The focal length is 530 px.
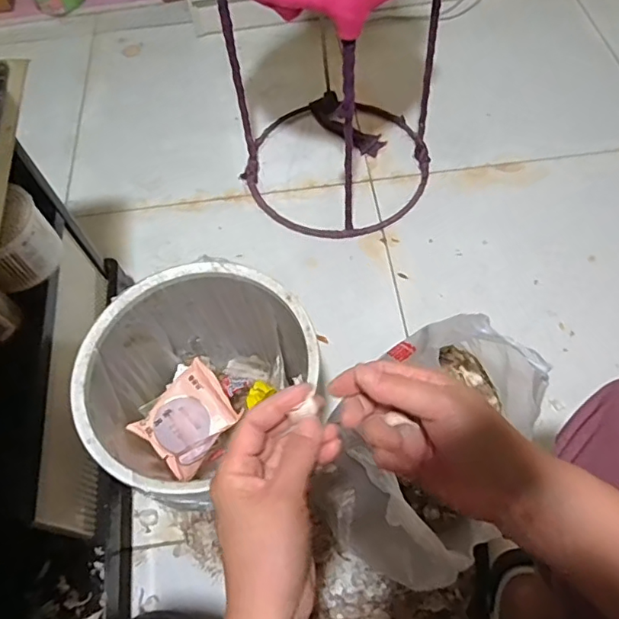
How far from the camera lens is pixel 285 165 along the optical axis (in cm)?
107.4

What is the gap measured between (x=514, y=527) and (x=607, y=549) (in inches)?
1.81

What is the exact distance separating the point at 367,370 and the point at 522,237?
0.771 m

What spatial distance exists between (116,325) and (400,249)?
0.536 metres

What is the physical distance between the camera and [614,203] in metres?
1.021

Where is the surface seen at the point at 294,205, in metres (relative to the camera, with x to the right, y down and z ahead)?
(-0.029, -0.204, 1.022)

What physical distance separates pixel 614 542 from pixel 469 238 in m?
0.747

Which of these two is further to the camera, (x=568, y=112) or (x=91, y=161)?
(x=568, y=112)

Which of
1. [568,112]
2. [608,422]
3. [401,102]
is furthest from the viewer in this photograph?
[401,102]

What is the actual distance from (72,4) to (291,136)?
86.0 centimetres

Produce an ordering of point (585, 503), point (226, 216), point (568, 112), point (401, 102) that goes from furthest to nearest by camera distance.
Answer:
point (401, 102) → point (568, 112) → point (226, 216) → point (585, 503)

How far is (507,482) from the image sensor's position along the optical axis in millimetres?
292

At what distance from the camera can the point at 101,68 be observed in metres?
1.292

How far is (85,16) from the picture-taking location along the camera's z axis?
1.437 metres

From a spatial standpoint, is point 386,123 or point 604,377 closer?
point 604,377

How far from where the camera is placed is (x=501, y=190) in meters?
1.020

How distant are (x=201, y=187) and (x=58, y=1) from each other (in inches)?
32.91

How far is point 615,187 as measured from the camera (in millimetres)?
1038

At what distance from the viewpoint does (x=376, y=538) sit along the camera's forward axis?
63.7 centimetres

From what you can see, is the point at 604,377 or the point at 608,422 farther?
the point at 604,377

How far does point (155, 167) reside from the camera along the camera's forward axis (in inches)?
43.76

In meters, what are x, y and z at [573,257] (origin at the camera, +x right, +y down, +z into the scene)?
(0.490, -0.098, 0.971)

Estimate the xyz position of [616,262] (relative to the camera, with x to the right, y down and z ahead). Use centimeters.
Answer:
(56.6, -8.8, 96.4)
